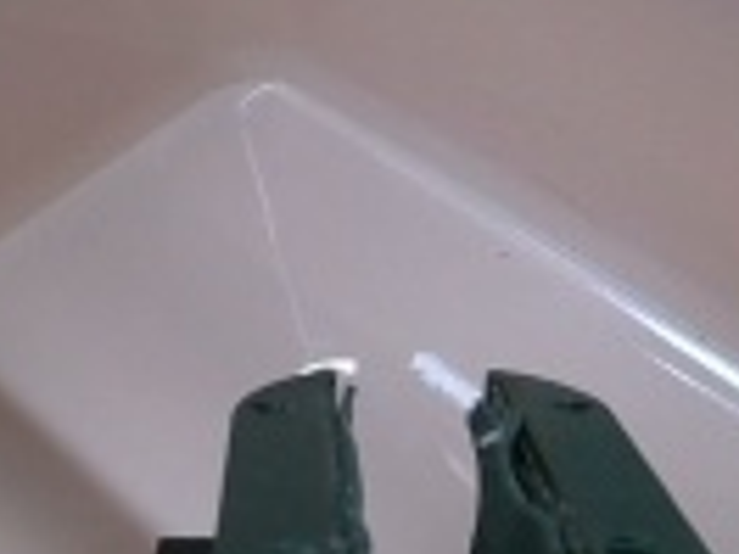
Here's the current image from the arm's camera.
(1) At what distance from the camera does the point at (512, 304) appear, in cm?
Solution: 26.6 centimeters
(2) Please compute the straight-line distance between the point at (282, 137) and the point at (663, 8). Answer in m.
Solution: 0.116 meters
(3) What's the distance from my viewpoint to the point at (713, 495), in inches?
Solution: 9.1 inches
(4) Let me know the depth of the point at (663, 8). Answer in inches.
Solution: 8.5 inches
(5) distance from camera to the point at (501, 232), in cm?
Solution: 28.0 centimeters
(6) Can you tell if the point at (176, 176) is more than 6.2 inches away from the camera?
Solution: Yes
